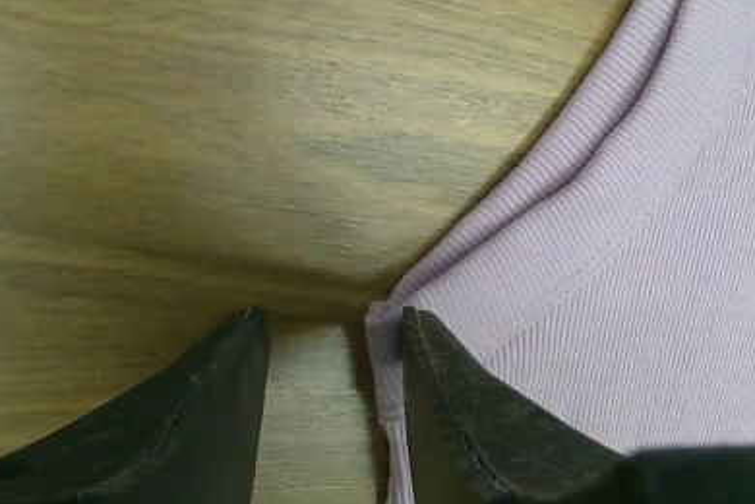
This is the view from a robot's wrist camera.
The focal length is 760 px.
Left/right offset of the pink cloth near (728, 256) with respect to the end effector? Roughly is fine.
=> right by 0.10 meters
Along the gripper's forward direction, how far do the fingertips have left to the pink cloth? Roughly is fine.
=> 0.04 meters
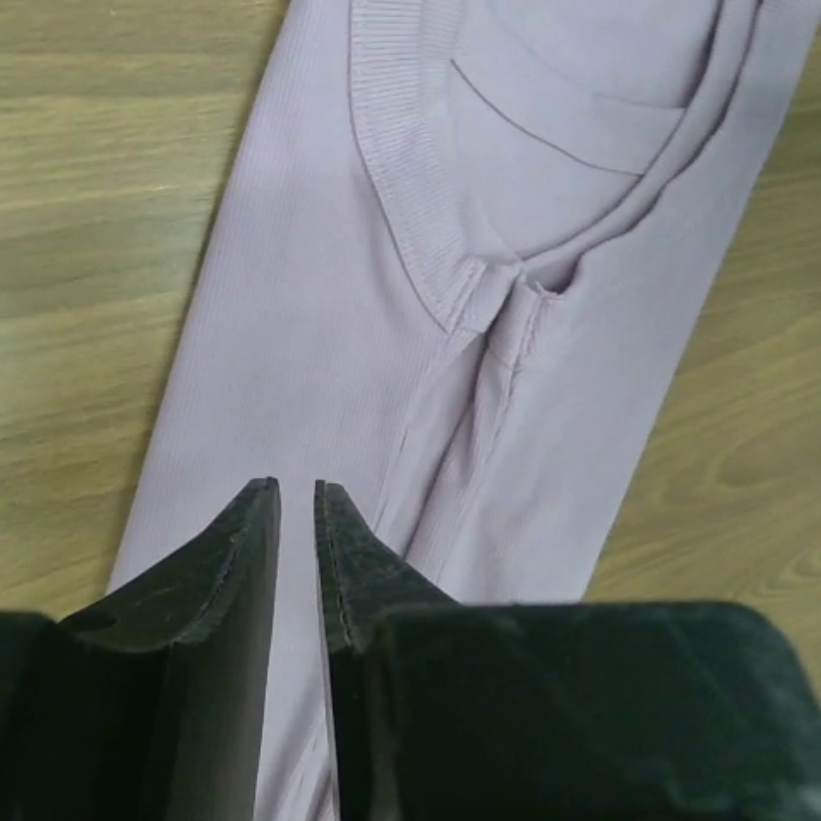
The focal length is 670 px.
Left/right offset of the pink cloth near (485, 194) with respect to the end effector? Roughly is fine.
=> right by 0.06 meters
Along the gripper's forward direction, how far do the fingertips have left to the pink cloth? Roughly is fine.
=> 0.13 meters
